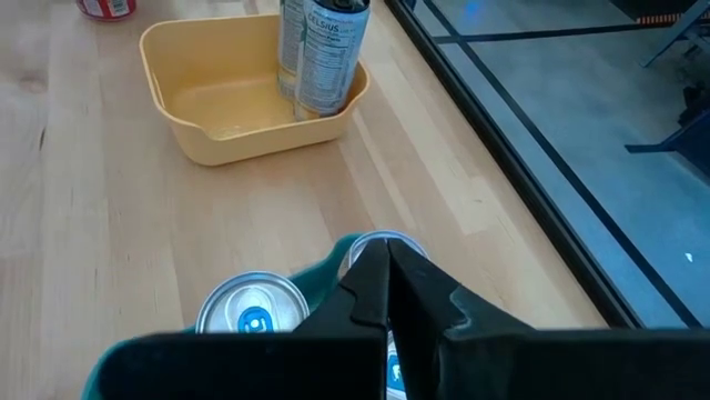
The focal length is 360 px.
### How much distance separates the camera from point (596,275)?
37.8 cm

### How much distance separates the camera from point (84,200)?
32.3 cm

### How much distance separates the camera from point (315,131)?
38.0 cm

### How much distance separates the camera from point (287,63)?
39.5 cm

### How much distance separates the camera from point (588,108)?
210.4 cm

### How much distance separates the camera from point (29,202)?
31.2 cm

